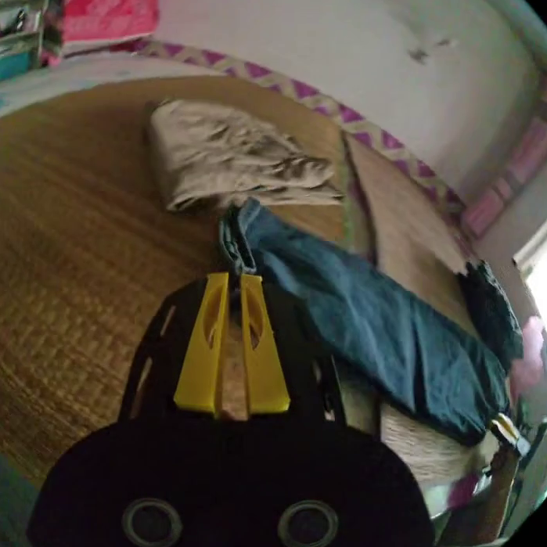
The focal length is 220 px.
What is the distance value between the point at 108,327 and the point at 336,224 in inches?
17.68

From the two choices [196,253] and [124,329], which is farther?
[196,253]

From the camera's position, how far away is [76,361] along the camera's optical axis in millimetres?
157

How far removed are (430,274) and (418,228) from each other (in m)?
0.307

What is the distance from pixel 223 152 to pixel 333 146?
74.6 cm

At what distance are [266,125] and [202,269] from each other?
557mm

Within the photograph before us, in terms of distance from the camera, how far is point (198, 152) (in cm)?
36.1

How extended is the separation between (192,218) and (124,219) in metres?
0.102

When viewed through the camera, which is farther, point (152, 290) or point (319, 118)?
point (319, 118)

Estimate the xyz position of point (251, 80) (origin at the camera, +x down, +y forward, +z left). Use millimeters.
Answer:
(-1473, 1316, 109)

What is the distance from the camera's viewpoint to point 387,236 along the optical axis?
2.005ft

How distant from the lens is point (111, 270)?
223 mm

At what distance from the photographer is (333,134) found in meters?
1.129

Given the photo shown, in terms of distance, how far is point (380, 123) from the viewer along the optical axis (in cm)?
141.5

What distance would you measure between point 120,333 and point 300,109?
154.0 centimetres

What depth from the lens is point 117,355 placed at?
181mm

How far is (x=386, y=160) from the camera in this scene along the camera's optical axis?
1.516 metres

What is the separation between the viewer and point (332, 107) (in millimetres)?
1405

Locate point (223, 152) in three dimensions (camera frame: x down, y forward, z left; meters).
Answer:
(-0.244, 0.401, 0.094)

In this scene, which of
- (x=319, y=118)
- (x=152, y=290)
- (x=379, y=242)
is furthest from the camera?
(x=319, y=118)

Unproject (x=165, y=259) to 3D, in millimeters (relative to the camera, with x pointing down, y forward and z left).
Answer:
(-18, 263, 138)

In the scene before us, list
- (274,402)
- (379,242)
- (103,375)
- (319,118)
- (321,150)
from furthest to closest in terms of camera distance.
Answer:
(319,118) → (321,150) → (379,242) → (103,375) → (274,402)

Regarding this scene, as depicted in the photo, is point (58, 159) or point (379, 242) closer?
point (58, 159)
